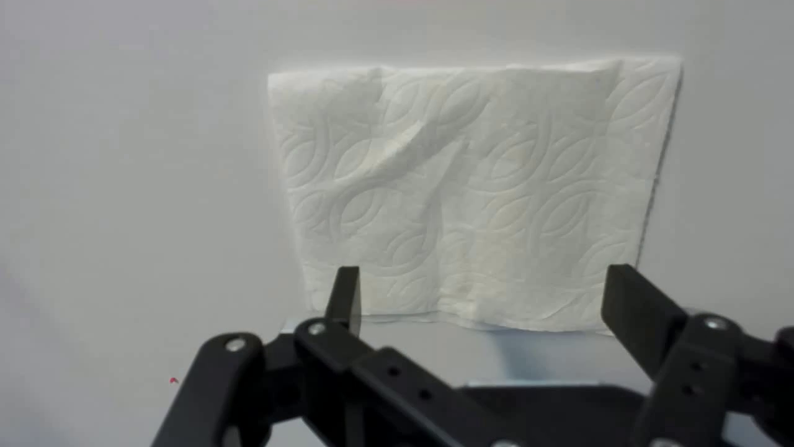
width (the white napkin seen at x=472, y=187) (inches) = 7.1
